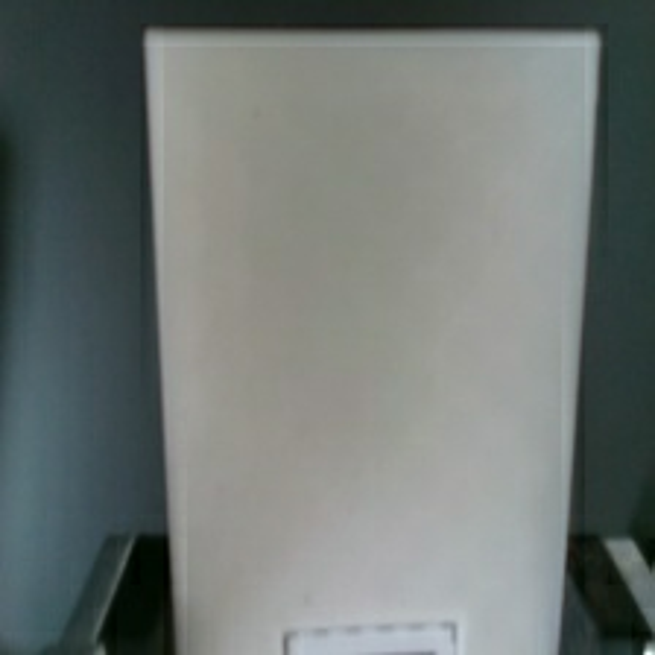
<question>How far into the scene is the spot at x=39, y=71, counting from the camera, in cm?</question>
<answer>19.0 cm</answer>
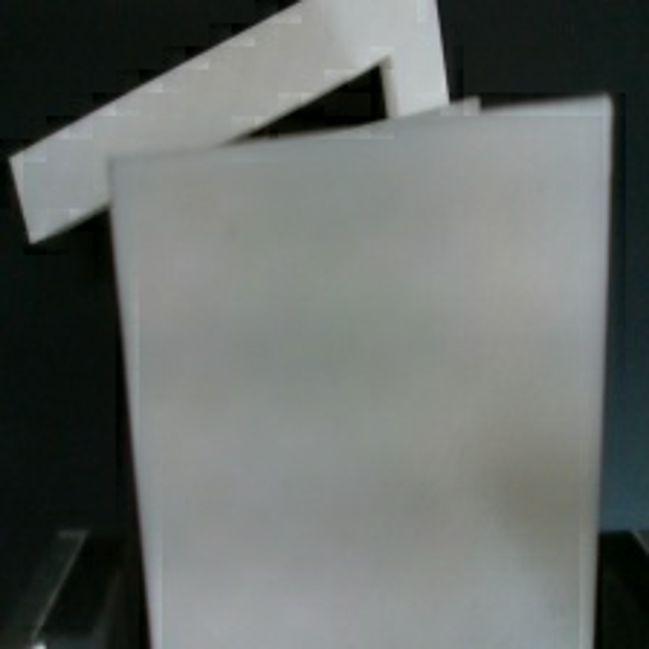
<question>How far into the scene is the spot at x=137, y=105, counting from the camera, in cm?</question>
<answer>18.0 cm</answer>
